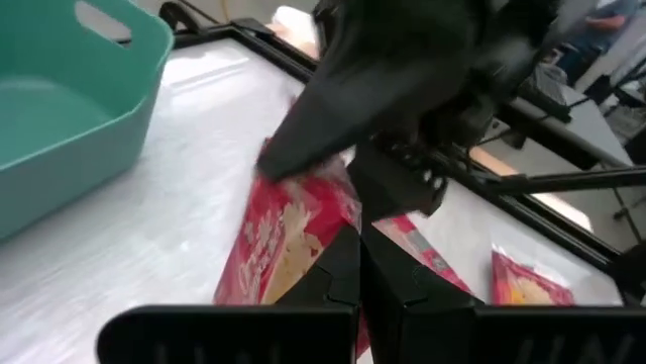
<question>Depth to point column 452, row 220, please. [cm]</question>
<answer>43.0</answer>
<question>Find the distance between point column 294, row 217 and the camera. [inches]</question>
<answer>4.7</answer>
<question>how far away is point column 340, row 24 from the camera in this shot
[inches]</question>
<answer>4.7</answer>
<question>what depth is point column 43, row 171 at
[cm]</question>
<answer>19.8</answer>
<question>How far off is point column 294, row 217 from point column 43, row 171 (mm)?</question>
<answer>180</answer>
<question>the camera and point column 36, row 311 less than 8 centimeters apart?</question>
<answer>no</answer>
